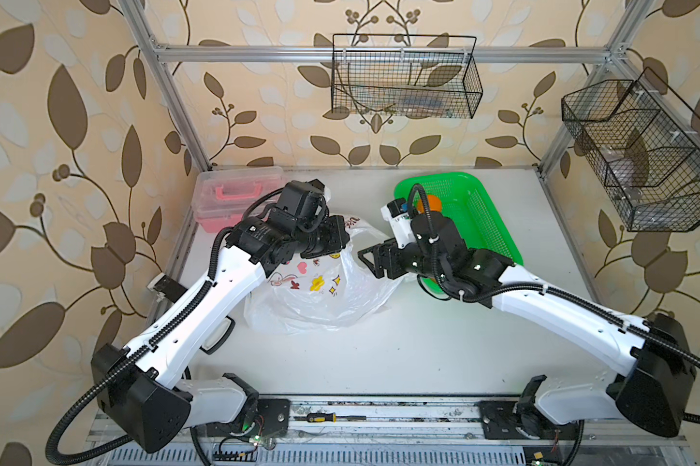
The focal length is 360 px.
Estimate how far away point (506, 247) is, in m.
0.93
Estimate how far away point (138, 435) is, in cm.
40.9
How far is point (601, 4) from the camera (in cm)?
85.8
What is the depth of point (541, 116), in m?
1.10
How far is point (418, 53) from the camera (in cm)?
92.6
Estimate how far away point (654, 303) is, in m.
0.81
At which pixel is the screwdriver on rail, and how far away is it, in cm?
(314, 417), 74.5 cm
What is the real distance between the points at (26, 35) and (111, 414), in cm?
63.1
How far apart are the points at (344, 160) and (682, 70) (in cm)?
89.3
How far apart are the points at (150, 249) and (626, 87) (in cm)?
126.3
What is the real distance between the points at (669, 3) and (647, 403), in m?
0.86
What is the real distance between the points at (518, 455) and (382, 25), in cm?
100.5
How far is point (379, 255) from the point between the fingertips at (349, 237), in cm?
10.4
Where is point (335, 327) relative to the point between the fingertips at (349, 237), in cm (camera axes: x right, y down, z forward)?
-3.0, 20.0, 2.7
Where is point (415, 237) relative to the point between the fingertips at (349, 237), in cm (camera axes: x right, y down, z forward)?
10.9, -1.7, -17.7
